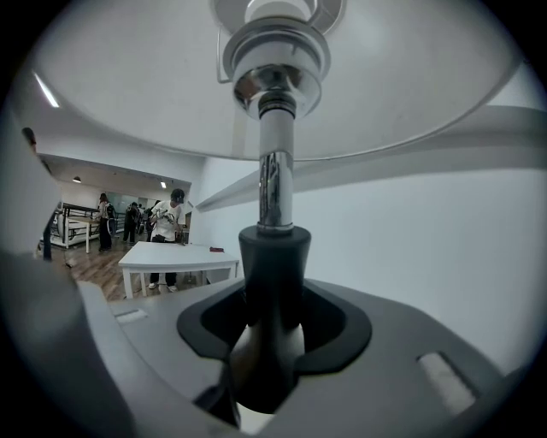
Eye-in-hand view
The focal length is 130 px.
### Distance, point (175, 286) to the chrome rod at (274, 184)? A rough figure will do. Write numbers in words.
Two hundred thirty-eight centimetres

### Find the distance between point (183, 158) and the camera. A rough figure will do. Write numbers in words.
Two hundred seventy-five centimetres

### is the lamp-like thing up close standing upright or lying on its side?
It's upright, with the pale shade at the top and the pole running straight down.

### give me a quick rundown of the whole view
A metal pole with a wide pale shade fills the close foreground, held or framed by dark and grey gripper parts. Behind it is a bright white-walled room with a white table on the left. Several people are standing further back near some railings or racks.

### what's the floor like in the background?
Brown, wood-look flooring.

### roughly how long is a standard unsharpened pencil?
About 19 cm, or 7.5 inches.

